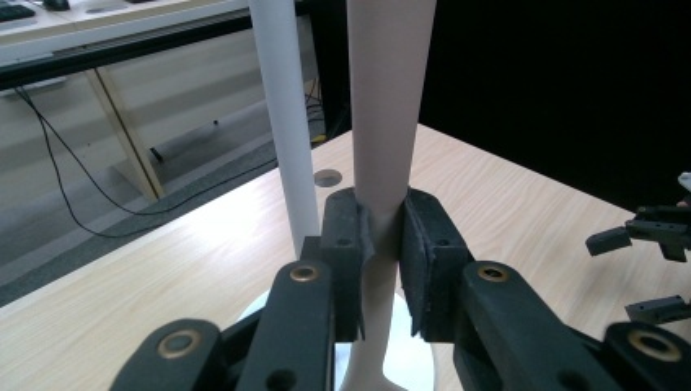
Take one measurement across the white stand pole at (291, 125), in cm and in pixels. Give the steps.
Actual size ≈ 1.8 cm
Edge pixels: (273, 128), (307, 124)
Size in the image = √((307 - 273)² + (128 - 124)²) = 34 px
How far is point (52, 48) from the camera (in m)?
1.05
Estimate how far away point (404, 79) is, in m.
0.07
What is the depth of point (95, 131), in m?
1.30
